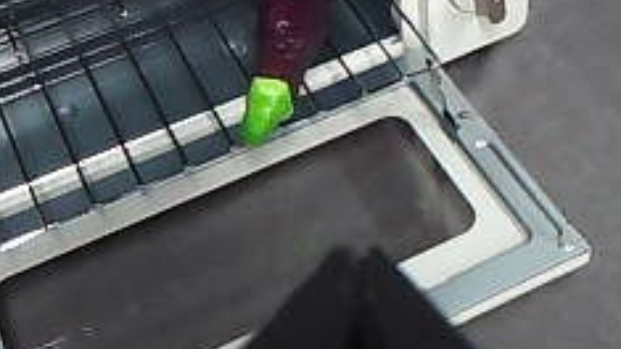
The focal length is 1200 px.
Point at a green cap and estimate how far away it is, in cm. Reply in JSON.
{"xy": [268, 96], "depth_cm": 55.6}
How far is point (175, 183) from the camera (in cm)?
60.6
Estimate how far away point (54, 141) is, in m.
0.63
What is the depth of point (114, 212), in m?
0.60
